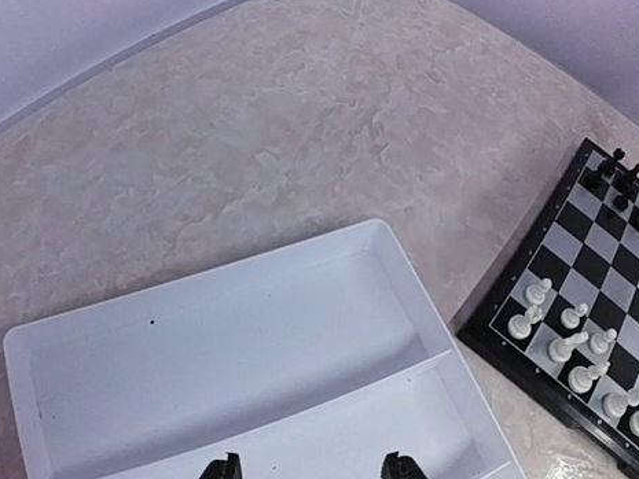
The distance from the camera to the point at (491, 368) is 32.3 centimetres.
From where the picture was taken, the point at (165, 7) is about 49.4 centimetres away.
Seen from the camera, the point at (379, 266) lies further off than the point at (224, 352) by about 4.7 centimetres.
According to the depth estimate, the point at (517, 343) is 31.6 centimetres from the camera.
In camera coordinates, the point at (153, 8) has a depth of 48.2 centimetres.
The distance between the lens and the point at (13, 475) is 23.7 centimetres.
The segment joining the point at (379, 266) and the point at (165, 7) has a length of 38.8 centimetres.
